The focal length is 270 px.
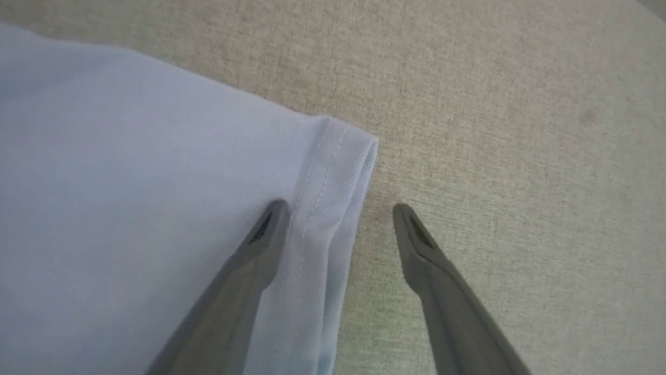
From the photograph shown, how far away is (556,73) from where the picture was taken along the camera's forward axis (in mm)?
134

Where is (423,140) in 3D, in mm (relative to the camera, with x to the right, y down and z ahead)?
(38, -20, 113)

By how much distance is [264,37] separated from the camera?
96 millimetres

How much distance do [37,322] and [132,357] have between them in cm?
3.1

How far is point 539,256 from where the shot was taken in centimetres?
13.1

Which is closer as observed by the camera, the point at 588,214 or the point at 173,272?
the point at 173,272

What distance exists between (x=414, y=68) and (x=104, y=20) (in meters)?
0.114

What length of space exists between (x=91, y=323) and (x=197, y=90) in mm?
83

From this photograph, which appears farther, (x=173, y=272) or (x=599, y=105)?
(x=599, y=105)

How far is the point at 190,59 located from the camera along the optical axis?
0.294 ft

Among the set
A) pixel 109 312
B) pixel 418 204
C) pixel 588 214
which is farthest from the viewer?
pixel 588 214

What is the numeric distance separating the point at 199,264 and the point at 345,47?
0.318 feet

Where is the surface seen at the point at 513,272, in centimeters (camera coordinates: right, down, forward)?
(8.6, 4.1, 12.7)

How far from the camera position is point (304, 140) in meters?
0.099

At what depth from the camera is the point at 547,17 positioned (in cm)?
13.4

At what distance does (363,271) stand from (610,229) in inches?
5.98

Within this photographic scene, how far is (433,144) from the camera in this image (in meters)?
0.114

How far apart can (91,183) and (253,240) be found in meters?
0.055

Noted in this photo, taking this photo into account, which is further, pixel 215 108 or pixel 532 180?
pixel 532 180

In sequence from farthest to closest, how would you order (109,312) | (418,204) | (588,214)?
(588,214), (418,204), (109,312)

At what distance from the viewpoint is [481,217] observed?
121 mm

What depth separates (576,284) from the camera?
0.460 feet

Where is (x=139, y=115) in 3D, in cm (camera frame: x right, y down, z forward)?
(-6.3, -2.4, 8.5)
